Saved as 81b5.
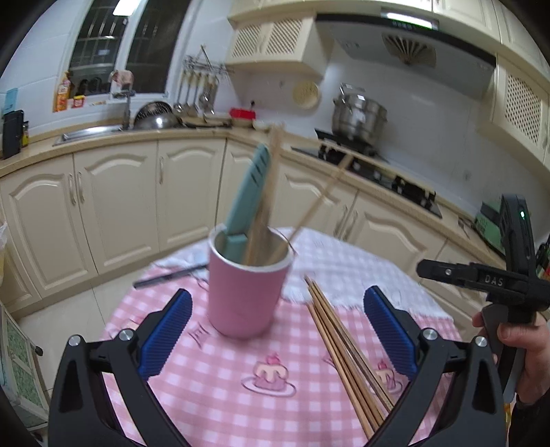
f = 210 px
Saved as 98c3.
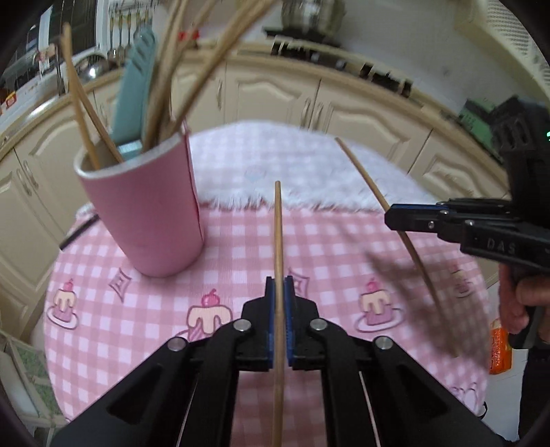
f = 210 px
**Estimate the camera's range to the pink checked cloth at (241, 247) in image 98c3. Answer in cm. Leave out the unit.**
19.0

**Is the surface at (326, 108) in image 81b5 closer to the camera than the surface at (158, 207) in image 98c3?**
No

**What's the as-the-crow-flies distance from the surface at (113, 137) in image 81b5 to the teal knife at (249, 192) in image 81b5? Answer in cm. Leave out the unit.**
86.3

